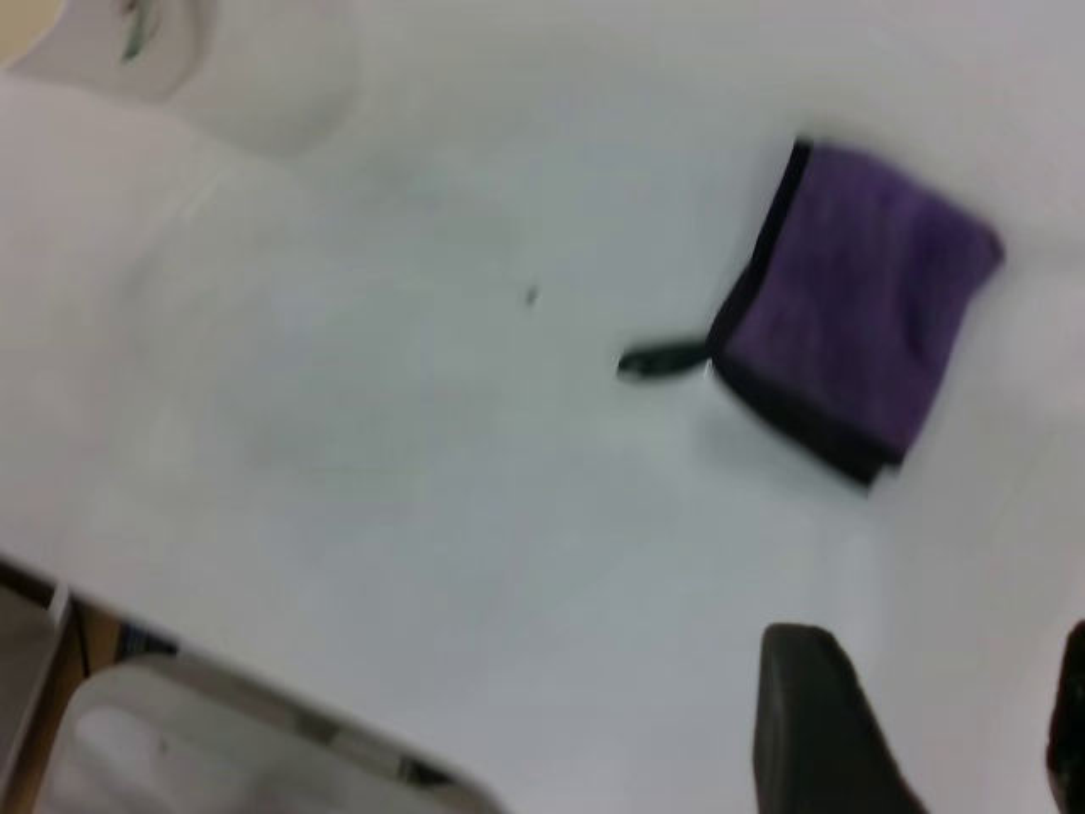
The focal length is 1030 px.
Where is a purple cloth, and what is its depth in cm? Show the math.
Pixel: (879, 263)
Edge pixels: (810, 405), (915, 184)
Size in the image = √((915 − 810)² + (405 − 184)²) = 245 px
Physical size ≈ 10.4 cm
Distance = focal length × physical size ÷ size in the image = 1030 × 10.4 ÷ 245 = 43.7 cm
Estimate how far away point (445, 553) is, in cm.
52.0
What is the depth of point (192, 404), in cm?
53.6
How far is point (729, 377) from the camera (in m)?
0.470
